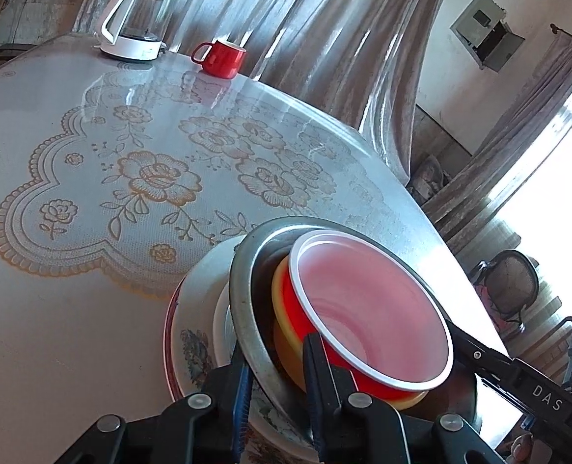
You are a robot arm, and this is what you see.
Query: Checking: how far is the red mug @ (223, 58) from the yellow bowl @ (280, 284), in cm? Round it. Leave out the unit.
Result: 67
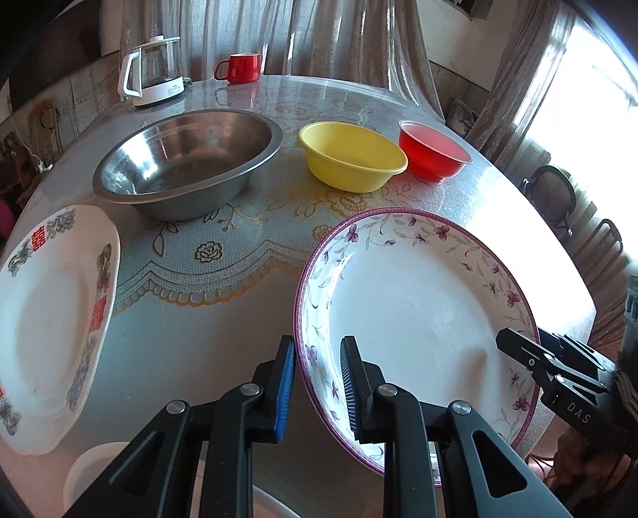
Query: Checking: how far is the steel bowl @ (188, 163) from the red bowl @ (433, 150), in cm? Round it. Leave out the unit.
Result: 28
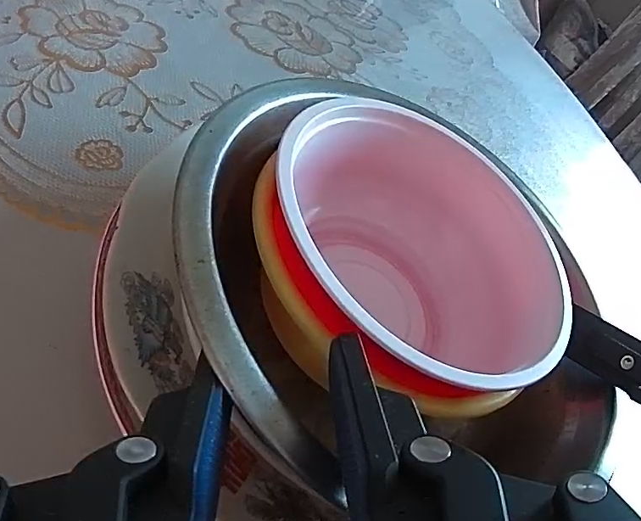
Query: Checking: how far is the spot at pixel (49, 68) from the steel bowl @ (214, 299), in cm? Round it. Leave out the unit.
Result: 19
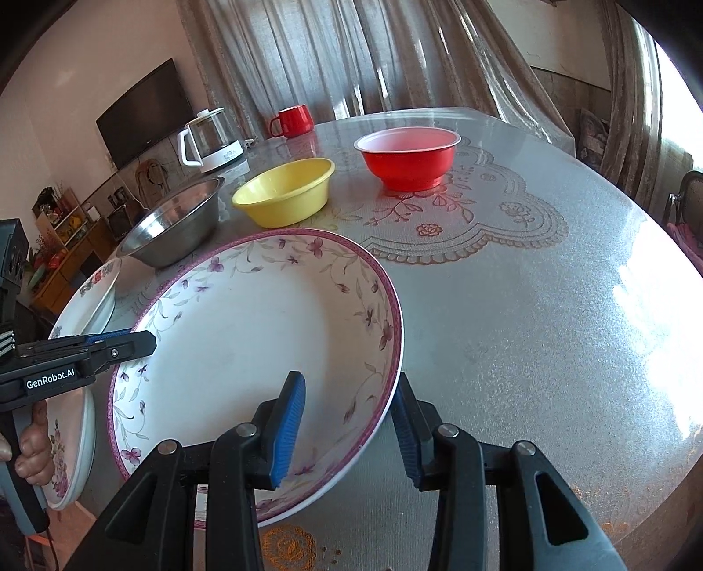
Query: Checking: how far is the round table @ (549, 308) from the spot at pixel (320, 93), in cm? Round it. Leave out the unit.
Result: 190
